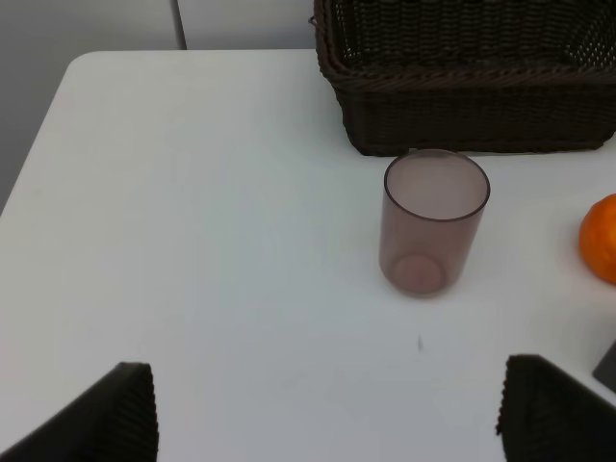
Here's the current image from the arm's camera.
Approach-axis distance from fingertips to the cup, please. 236 mm
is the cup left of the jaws no
